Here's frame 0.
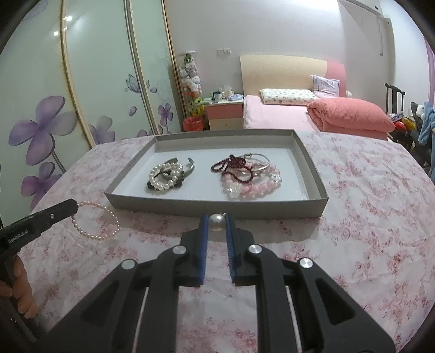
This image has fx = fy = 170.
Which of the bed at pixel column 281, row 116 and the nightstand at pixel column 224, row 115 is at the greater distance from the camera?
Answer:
nightstand
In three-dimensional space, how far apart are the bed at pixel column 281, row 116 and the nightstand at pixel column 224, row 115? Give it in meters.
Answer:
0.80
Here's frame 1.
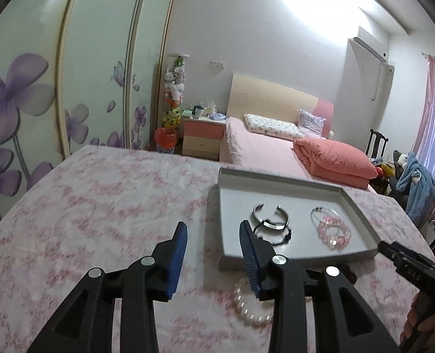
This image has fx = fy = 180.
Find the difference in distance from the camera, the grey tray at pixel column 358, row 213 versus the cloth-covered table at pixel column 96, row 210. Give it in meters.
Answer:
0.07
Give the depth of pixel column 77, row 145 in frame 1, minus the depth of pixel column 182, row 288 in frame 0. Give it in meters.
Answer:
0.64
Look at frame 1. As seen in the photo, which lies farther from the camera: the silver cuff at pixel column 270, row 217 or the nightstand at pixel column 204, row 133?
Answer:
nightstand
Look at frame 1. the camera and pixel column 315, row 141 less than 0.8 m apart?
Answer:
No
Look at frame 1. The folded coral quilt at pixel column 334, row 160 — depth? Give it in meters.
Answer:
1.12
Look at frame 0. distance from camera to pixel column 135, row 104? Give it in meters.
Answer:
1.28
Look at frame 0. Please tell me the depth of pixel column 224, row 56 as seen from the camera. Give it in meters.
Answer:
1.73
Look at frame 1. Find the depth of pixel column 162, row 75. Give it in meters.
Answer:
1.84
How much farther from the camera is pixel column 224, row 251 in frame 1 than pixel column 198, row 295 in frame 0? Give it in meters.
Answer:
0.06
